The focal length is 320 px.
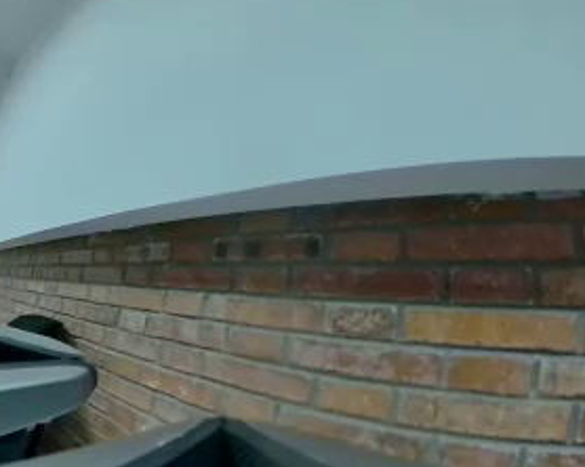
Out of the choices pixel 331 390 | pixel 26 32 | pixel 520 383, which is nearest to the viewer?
pixel 520 383

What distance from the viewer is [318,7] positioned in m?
0.463

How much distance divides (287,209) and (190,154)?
0.188m

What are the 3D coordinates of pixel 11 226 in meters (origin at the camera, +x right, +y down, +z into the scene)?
(-1.013, -0.053, 0.898)

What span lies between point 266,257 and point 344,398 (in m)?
0.264

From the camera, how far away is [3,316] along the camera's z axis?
1.102 meters

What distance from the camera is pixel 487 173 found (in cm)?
33.7

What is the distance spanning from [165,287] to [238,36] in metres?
0.522

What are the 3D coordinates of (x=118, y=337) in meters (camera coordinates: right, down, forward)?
(-0.422, 0.252, 0.678)

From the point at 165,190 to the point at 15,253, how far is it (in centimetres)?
126.9

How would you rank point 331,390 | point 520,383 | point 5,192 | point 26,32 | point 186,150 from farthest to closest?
point 26,32
point 5,192
point 186,150
point 331,390
point 520,383

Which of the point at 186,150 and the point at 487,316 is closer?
the point at 487,316

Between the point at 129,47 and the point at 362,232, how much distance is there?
0.779 m

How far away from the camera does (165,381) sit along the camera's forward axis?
22.83 inches

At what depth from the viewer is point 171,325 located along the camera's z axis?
2.011 ft

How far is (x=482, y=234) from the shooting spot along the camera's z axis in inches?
16.27

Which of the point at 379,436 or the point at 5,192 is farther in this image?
the point at 5,192

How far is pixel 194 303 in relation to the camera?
599 mm

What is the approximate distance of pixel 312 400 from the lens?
0.449 metres

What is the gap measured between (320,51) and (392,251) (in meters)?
0.304

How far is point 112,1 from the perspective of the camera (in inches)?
37.66

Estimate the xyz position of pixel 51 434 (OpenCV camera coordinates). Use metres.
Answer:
(-0.756, 0.639, 0.718)

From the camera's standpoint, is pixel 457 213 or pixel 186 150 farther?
pixel 186 150
